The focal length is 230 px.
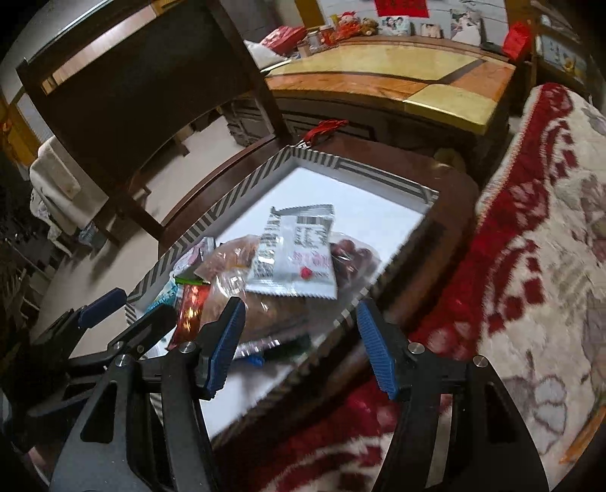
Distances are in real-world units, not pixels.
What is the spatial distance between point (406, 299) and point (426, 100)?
0.386 metres

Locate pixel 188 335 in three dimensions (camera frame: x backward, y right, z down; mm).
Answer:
(-168, -93, 72)

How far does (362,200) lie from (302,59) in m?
1.068

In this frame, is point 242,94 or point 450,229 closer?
point 450,229

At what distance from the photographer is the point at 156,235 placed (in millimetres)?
369

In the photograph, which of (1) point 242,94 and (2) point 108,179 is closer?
(2) point 108,179

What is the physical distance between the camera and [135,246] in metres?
1.200

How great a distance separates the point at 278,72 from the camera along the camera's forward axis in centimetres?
80.6

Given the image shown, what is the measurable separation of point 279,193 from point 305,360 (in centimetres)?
22.6

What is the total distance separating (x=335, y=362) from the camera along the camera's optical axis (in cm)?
16.8

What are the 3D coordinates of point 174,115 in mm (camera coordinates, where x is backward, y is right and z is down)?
(-304, -210, -221)

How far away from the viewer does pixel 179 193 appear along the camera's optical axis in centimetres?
136.8

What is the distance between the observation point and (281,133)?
43.0 centimetres

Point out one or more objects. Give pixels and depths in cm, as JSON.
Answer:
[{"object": "silver packet", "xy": [293, 257], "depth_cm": 16.0}]

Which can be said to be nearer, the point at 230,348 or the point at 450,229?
the point at 230,348

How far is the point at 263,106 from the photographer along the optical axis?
0.376 metres

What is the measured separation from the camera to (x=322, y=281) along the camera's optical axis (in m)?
0.154

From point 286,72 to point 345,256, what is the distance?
0.935 m
